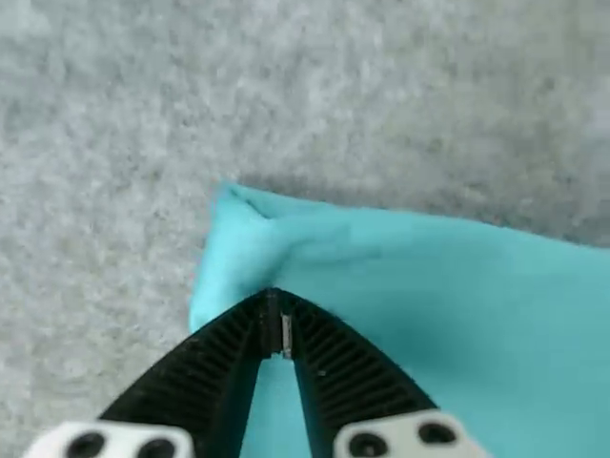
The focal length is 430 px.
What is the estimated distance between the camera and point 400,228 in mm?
111

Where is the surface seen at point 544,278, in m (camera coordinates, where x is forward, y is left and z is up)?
(0.115, -0.066, -0.014)

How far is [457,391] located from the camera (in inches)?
4.92

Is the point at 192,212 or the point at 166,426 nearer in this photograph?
the point at 166,426

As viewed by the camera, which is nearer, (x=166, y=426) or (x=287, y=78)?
(x=166, y=426)

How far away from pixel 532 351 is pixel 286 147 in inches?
3.49

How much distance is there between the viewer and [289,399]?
125 millimetres

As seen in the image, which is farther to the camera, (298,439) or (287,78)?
(298,439)

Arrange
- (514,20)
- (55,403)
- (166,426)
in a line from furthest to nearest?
(55,403)
(514,20)
(166,426)

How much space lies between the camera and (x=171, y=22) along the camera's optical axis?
0.338 feet

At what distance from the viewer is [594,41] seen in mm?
106

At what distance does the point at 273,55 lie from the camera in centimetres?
10.5

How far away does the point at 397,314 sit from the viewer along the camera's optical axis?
0.390ft

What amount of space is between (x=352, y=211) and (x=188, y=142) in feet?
0.148

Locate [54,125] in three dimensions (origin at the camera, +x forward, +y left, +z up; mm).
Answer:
(108, 59, 24)

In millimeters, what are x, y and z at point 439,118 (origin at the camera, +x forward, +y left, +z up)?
(110, -36, 27)

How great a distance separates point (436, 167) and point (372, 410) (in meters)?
0.062

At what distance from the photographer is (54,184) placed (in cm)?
11.1

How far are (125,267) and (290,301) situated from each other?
45mm

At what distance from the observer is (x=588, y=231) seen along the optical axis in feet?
0.387

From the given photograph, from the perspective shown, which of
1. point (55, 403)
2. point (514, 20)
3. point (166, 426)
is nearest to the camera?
point (166, 426)

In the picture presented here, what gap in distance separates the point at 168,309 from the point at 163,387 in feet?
0.115

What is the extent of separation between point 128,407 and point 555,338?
0.111 meters
